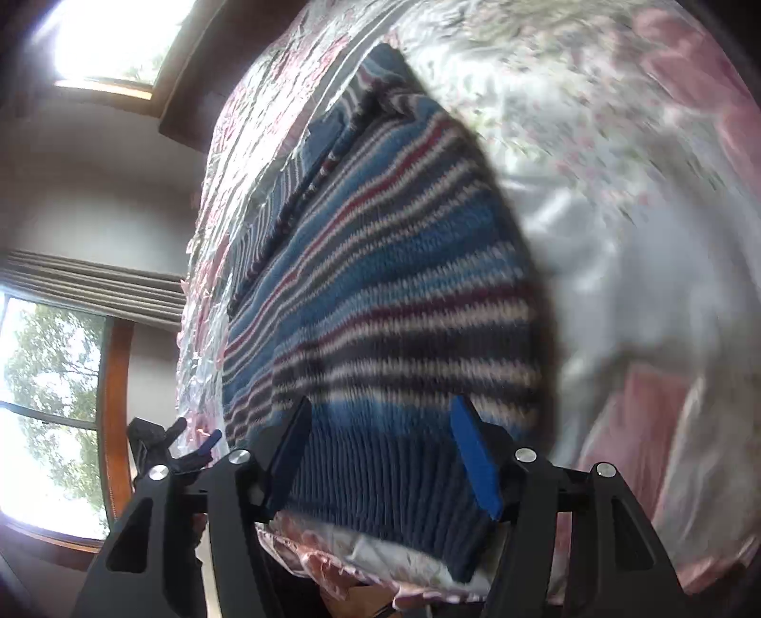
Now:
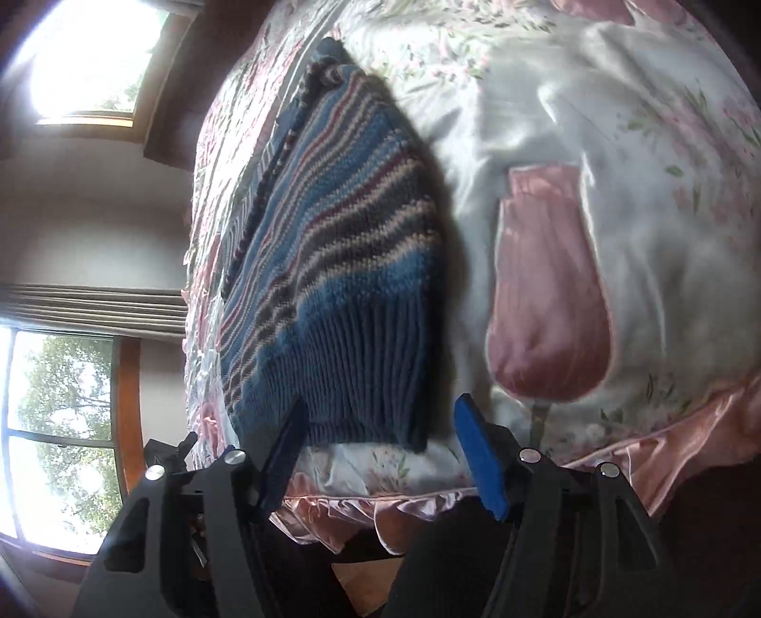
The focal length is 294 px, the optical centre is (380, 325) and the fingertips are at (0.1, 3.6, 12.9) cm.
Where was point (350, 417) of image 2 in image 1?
[390, 528]
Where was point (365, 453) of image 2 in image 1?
[399, 553]
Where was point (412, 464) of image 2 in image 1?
[447, 574]
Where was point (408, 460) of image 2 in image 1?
[443, 572]
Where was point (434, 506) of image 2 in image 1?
[457, 600]
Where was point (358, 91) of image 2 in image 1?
[445, 146]
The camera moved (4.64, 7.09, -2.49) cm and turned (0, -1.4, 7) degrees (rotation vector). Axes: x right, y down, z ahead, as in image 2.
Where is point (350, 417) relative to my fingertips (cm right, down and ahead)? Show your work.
In image 1: (390, 528)
Lens distortion: too large to triangulate
Depth by eye ~ 17.8 cm
Right of the camera ~ -1.9 cm
Down from the camera ~ 5.8 cm
From the fingertips = (right, down, depth) - fingertips = (-1.9, 5.8, 17.8) - (0.1, 3.6, 12.9) = (-2.0, 2.2, 4.9) cm
Is that point where the fingertips would close? no
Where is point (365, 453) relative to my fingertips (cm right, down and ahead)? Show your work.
In image 1: (399, 553)
Lens distortion: too large to triangulate
Depth by eye ~ 18.2 cm
Right of the camera ~ -1.0 cm
Down from the camera ~ 8.5 cm
From the fingertips = (right, down, depth) - fingertips = (-1.0, 8.5, 18.2) - (0.1, 3.6, 12.9) = (-1.1, 4.9, 5.3) cm
Is that point where the fingertips would close? no
